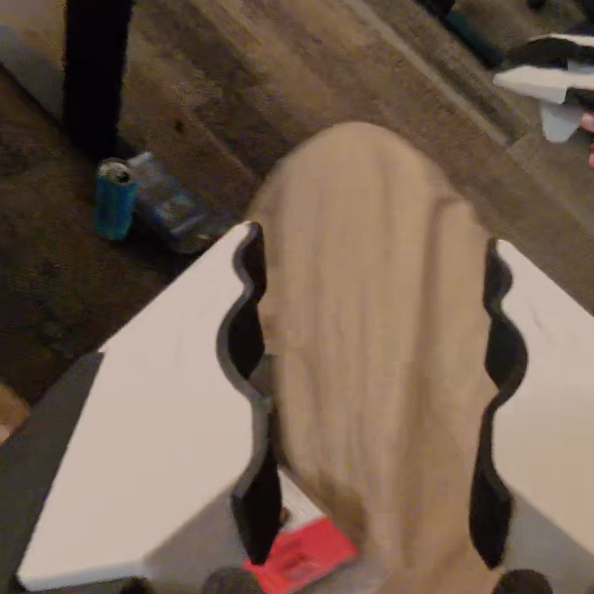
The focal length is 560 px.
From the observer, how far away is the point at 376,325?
0.885 ft

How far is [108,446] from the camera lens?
3.20 inches

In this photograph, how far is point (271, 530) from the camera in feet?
0.256

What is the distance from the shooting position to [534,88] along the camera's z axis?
41.8cm

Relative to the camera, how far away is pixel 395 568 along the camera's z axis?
0.196 meters

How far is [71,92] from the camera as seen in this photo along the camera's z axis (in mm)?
1024

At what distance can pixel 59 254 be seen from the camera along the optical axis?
3.217 ft
